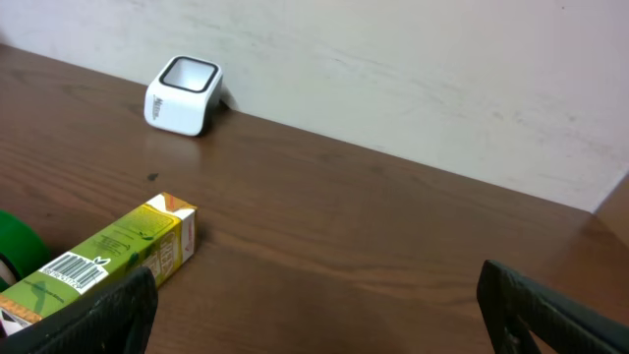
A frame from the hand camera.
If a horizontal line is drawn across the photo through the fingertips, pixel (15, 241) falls above it.
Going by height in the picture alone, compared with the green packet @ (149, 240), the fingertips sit lower.
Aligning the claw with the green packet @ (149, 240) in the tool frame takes 11.8 cm left and 6.7 cm down.
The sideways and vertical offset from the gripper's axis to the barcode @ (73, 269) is 14.6 cm left and 6.2 cm down.
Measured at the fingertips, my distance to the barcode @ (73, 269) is 17.7 cm.
